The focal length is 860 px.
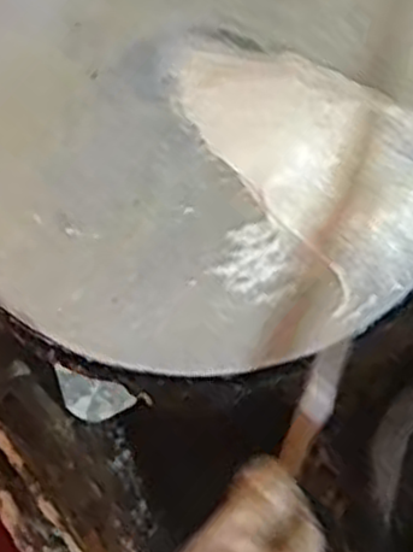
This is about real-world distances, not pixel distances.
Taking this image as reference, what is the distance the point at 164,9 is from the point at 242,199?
0.440 feet

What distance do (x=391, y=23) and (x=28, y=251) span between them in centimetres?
28.1

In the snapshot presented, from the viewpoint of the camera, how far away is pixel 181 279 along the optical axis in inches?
20.91

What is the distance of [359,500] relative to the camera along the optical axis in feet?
2.335

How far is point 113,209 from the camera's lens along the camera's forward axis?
530 mm

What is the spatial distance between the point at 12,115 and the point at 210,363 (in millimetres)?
197

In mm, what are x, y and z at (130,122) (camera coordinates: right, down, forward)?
(-47, -97, 536)

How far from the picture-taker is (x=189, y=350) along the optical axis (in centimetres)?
52.7

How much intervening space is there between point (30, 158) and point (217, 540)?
0.242 meters

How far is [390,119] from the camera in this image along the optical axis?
55.3 cm

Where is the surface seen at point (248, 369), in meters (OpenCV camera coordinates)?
(0.023, 0.052, 0.529)

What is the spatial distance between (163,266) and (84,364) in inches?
3.00

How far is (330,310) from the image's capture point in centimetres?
53.5

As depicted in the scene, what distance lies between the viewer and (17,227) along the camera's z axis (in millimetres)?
522

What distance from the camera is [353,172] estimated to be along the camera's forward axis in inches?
21.25

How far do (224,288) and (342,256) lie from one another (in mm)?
73

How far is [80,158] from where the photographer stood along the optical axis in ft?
1.746

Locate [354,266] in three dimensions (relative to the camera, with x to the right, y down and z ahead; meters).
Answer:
(0.087, -0.008, 0.537)
